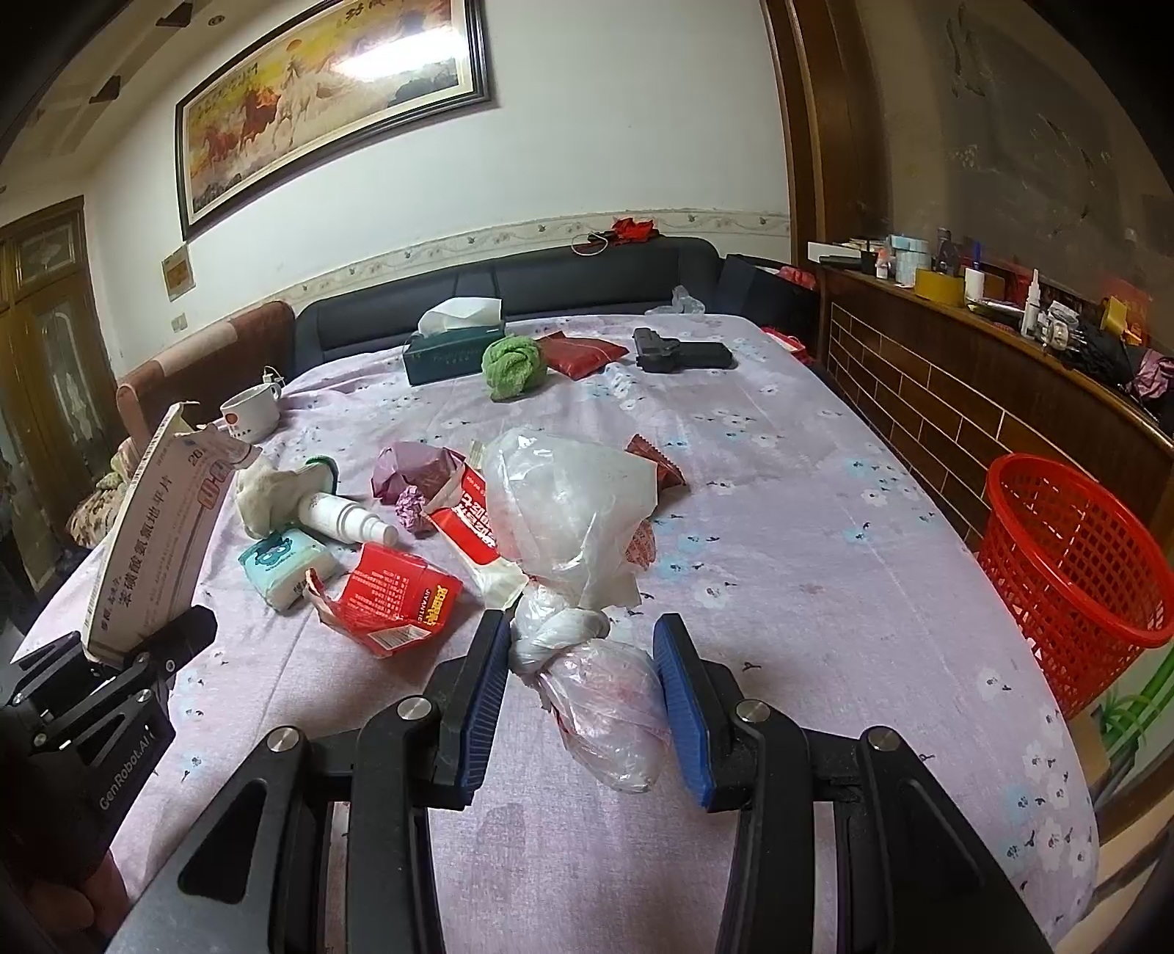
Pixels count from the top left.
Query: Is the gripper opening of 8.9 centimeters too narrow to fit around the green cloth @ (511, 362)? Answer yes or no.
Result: no
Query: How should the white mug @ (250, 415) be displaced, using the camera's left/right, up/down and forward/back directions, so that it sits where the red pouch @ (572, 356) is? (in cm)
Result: 43.7 right, 6.3 up, 5.5 forward
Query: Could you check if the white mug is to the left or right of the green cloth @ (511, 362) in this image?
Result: left
